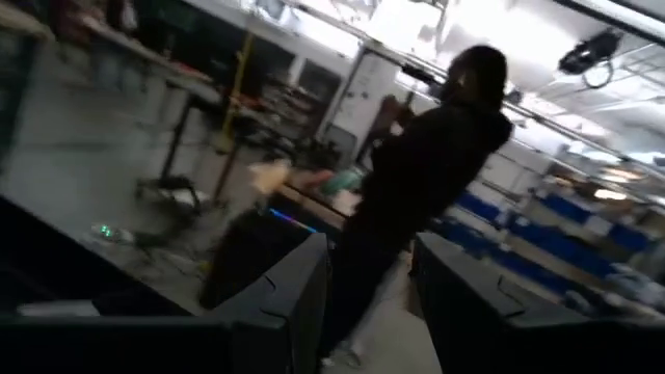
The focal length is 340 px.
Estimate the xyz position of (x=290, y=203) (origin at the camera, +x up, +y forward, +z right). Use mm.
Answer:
(-88, 2215, -280)

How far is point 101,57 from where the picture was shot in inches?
158.19

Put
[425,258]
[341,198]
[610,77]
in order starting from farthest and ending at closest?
[610,77], [341,198], [425,258]

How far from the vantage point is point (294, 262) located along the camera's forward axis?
8.4cm

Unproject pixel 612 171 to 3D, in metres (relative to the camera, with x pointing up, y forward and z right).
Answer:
(0.205, 3.904, 3.241)

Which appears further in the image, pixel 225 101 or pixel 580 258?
pixel 580 258

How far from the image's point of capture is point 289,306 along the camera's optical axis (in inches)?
2.48

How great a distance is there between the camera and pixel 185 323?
3.6 cm

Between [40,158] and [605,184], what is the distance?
5560 millimetres

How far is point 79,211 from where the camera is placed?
2221 millimetres

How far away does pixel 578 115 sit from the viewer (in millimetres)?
4044

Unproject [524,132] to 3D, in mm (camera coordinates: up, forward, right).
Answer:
(709, 4192, 2367)

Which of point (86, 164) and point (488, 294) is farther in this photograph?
point (86, 164)

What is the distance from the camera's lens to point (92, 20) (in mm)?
3914

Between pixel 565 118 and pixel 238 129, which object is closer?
pixel 238 129

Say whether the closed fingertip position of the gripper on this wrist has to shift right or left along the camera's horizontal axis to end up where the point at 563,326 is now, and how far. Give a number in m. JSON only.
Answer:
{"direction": "right", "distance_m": 0.021}

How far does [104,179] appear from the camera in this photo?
2661 millimetres

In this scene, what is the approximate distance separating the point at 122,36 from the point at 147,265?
10.472 ft

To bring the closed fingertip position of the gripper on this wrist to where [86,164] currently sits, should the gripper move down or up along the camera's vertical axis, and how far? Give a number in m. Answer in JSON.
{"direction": "up", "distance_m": 0.221}

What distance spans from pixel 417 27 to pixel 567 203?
8.890ft

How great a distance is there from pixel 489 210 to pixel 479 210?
11.8cm

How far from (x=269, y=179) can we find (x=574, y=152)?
3.82 meters

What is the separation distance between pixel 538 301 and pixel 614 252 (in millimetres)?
4817

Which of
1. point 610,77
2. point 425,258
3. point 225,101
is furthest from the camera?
point 610,77

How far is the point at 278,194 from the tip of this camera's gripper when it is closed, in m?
2.13

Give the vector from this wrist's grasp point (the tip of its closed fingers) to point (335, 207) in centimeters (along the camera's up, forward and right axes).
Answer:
(-9.3, 204.1, -0.1)

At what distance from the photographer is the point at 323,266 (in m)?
0.09
